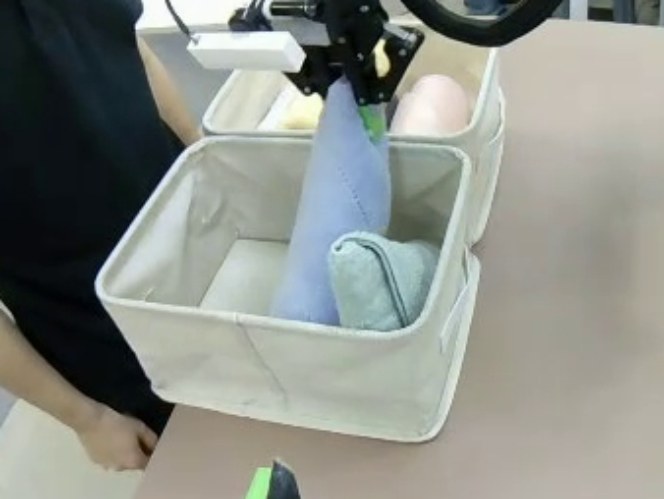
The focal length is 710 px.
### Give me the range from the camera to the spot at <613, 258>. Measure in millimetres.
about 670 mm

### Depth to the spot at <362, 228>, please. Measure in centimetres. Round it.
about 56 cm

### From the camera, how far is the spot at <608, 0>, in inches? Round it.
about 91 in

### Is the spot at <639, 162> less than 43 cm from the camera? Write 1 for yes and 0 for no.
0

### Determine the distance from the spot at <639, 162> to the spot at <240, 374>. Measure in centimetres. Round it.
about 51 cm

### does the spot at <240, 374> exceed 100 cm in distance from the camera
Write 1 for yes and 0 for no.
0

